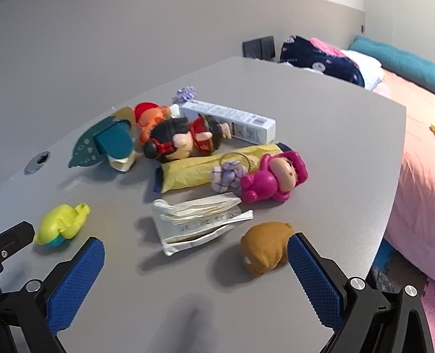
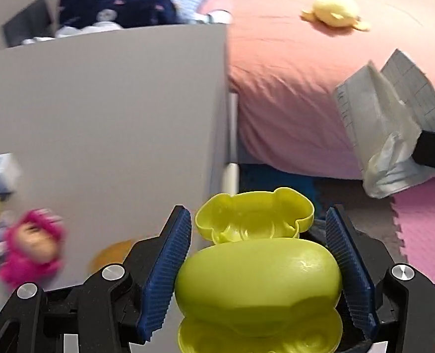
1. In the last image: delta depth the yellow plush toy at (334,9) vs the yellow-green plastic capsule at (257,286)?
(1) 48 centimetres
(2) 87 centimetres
(2)
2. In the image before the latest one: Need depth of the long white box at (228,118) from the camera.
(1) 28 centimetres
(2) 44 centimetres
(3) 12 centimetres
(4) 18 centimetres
(1)
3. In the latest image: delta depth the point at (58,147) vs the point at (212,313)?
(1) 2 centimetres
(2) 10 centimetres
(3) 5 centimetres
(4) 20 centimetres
(4)
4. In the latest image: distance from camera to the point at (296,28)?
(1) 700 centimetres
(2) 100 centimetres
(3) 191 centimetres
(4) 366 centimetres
(2)
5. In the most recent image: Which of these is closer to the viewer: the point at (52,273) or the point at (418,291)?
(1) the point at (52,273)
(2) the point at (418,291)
(2)
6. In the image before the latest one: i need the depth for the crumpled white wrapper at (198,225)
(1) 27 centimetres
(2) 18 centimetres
(2)
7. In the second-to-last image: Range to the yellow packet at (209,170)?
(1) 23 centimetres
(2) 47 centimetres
(1)
